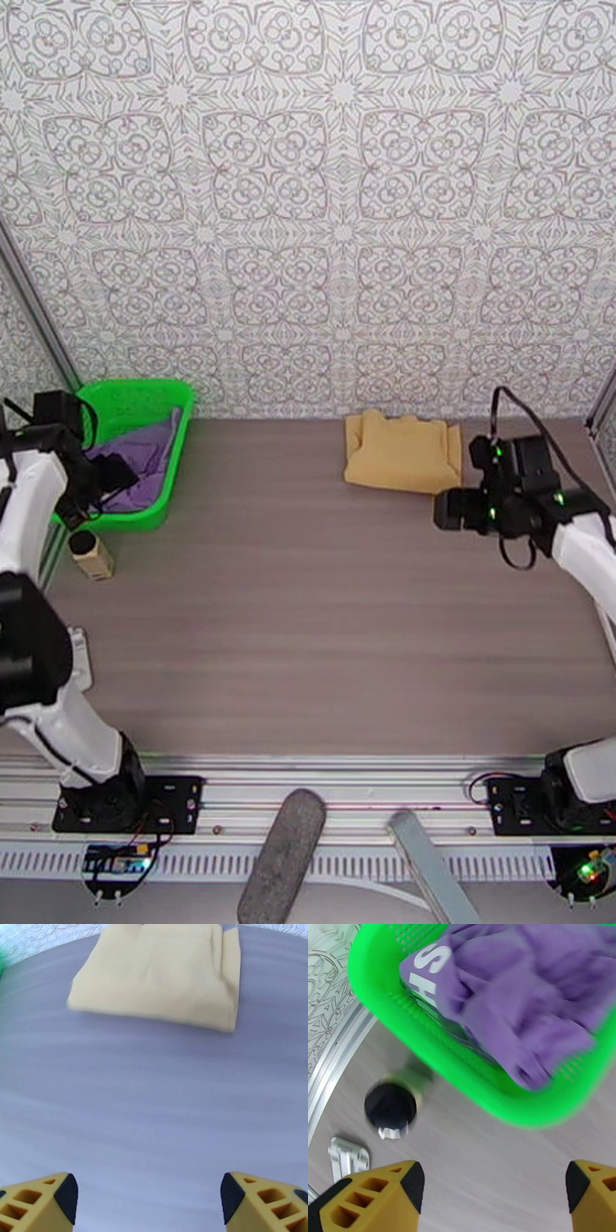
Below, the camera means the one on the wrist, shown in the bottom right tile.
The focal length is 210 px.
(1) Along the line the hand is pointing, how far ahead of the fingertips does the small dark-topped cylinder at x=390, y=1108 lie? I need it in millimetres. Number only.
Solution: 58
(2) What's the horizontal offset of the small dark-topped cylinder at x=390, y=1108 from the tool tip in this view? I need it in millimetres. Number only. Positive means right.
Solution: -74
